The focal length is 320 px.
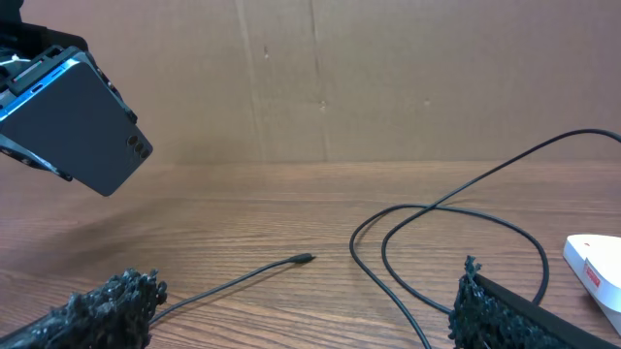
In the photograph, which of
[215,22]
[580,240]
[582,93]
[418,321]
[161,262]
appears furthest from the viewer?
[215,22]

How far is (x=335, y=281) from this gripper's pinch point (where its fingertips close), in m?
0.27

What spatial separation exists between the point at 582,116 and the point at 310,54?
0.47m

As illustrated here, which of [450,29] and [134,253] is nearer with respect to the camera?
[134,253]

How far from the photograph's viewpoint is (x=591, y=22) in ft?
1.49

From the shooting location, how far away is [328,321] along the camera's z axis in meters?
0.30

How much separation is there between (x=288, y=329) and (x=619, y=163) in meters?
0.57

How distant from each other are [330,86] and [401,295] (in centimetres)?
40.4

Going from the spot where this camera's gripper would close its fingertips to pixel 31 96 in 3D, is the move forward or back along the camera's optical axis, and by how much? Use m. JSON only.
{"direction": "forward", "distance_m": 0.127}

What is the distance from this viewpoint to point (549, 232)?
1.235 feet

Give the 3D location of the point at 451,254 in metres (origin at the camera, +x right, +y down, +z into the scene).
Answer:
(0.168, 0.095, 0.365)

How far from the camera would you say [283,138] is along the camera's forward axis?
0.67 m

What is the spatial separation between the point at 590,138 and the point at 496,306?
61.3 centimetres

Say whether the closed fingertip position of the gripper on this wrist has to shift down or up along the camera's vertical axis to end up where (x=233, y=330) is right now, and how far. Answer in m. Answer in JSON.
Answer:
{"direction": "down", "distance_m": 0.121}

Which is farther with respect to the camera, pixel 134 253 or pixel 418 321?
pixel 134 253

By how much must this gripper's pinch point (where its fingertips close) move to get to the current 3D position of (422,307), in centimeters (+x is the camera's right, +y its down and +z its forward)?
(11.2, 9.6, 21.0)

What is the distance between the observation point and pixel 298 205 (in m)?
0.51

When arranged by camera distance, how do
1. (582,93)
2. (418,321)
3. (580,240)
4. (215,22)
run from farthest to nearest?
(215,22) > (582,93) > (580,240) > (418,321)

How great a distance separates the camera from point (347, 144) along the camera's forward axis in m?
0.64

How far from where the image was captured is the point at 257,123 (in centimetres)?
67.2

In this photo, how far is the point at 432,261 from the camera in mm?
359

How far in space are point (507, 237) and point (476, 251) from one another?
0.05 meters

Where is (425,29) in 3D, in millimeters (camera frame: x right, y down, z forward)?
(194, -237, 515)

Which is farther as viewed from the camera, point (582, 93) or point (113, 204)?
point (113, 204)

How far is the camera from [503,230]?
390 mm

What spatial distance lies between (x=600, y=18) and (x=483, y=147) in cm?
23.4

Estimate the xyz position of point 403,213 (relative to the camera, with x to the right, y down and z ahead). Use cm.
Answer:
(13.7, 5.8, 45.1)
